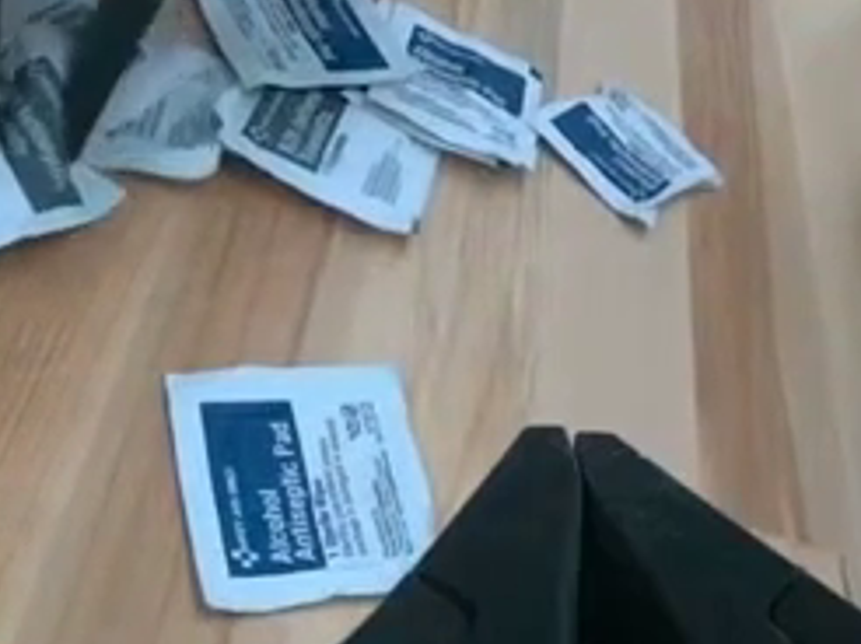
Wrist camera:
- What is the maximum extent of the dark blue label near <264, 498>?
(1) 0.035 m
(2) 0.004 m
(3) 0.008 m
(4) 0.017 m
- (1)
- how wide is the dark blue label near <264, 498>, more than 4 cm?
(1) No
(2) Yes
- (1)
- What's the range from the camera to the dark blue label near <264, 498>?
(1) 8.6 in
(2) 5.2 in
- (1)
